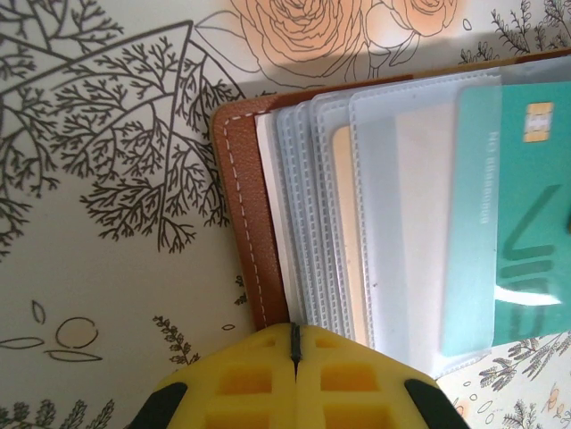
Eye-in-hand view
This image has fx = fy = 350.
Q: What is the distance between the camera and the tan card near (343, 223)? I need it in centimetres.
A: 8.2
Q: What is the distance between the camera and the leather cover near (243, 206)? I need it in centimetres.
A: 7.8
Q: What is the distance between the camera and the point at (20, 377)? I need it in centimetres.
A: 6.8
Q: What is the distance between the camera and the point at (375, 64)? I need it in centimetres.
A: 9.4
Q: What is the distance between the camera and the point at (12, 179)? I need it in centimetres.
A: 6.1
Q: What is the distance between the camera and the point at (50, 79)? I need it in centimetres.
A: 6.1
